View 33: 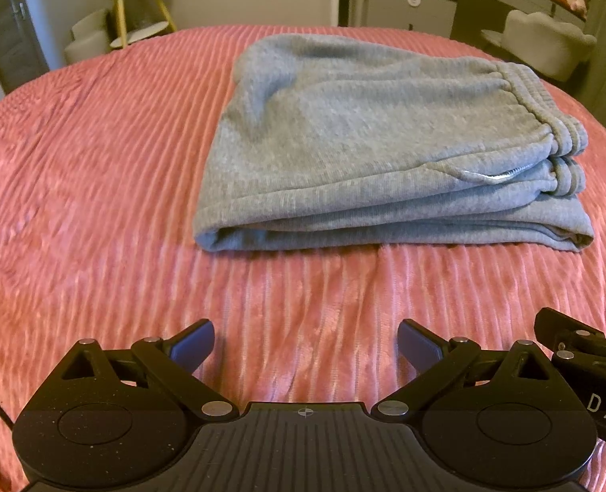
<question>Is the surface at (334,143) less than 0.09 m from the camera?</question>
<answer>Nope.</answer>
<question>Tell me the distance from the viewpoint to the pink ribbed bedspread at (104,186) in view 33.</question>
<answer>Roughly 0.221 m.</answer>
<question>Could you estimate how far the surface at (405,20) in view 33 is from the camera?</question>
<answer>About 0.973 m from the camera.</answer>
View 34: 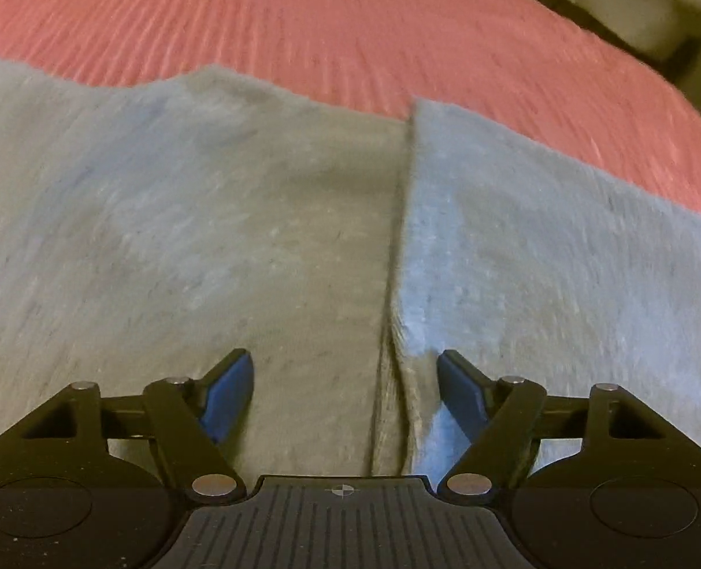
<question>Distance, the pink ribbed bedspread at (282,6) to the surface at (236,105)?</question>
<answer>0.152 m or so.</answer>
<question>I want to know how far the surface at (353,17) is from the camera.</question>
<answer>Looks like 0.305 m.</answer>
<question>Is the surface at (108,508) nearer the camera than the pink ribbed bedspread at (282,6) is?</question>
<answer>Yep.</answer>
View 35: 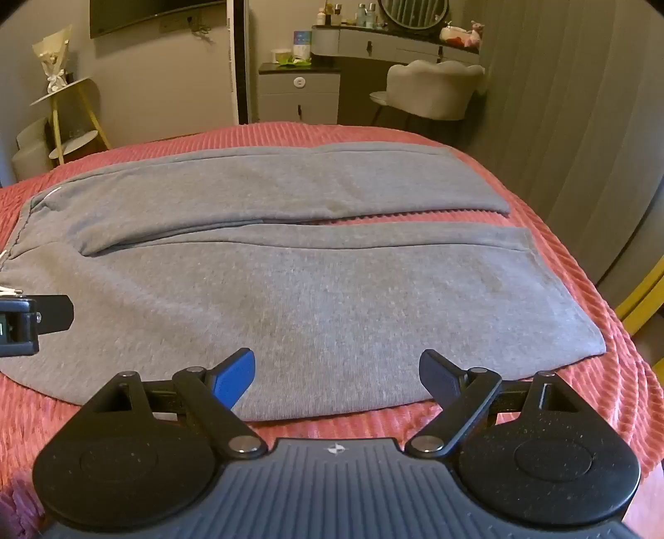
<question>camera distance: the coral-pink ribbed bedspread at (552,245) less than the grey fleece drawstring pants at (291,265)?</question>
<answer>Nope.</answer>
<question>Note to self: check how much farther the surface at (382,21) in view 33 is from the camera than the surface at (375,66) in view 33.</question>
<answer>Just about 0.775 m.</answer>
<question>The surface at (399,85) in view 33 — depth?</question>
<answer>Approximately 0.203 m.</answer>
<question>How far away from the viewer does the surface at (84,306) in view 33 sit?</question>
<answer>I'd say 0.162 m.</answer>
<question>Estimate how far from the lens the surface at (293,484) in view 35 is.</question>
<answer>The surface at (293,484) in view 35 sits about 0.048 m away.</answer>
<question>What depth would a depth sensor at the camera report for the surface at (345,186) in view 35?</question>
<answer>The surface at (345,186) in view 35 sits about 0.478 m away.</answer>
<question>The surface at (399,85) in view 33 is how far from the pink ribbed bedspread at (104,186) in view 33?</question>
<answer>About 0.263 m, straight-line.</answer>
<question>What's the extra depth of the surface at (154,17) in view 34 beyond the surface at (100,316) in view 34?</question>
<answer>0.107 m behind.</answer>
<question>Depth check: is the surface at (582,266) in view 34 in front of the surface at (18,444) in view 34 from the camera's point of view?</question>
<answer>Nope.</answer>
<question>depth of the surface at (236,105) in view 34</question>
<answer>Around 0.214 m.</answer>
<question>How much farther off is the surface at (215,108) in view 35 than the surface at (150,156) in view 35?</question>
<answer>Something like 1.085 m.</answer>
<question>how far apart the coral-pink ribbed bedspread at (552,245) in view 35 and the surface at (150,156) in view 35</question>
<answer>Approximately 0.809 m.</answer>
